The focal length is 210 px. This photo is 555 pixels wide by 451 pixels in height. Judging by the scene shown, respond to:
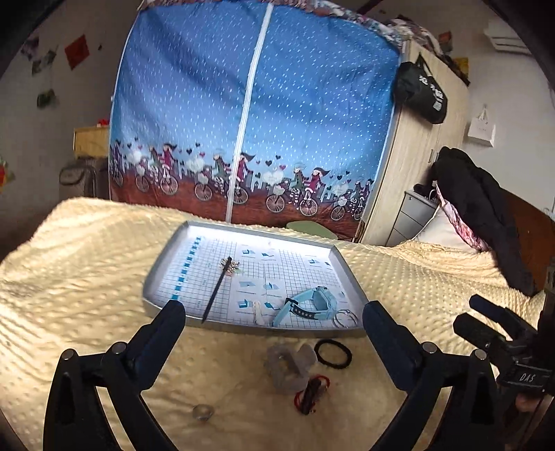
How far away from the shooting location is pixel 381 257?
1.753ft

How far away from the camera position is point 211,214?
1088 millimetres

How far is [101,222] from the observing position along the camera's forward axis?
1.250 feet

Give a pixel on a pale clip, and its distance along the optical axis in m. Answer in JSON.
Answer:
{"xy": [258, 312], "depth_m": 0.311}

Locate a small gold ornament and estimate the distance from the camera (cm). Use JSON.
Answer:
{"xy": [234, 266], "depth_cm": 39.1}

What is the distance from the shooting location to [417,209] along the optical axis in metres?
1.081

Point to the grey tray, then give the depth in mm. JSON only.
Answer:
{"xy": [163, 264], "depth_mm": 326}

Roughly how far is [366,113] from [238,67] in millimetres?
676

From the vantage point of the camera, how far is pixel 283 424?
0.525 ft

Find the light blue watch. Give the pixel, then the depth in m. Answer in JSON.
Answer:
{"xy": [312, 302], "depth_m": 0.340}

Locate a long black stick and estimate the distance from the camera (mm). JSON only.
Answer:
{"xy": [217, 288], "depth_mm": 298}

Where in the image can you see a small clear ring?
(202, 412)

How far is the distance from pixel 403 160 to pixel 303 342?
128.3cm

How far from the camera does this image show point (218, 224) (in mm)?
458

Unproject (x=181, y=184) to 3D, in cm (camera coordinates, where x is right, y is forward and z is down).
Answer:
(-47.0, 98.5, -29.2)

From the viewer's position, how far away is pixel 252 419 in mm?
163

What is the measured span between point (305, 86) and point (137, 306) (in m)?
1.047

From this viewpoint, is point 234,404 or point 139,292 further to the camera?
point 139,292

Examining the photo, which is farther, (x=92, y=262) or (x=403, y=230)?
(x=403, y=230)

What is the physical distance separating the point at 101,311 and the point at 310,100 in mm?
1067

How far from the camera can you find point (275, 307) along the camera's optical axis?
330 millimetres

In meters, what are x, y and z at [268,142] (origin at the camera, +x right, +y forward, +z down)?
(-0.028, 0.918, -0.464)

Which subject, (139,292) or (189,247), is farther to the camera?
(189,247)
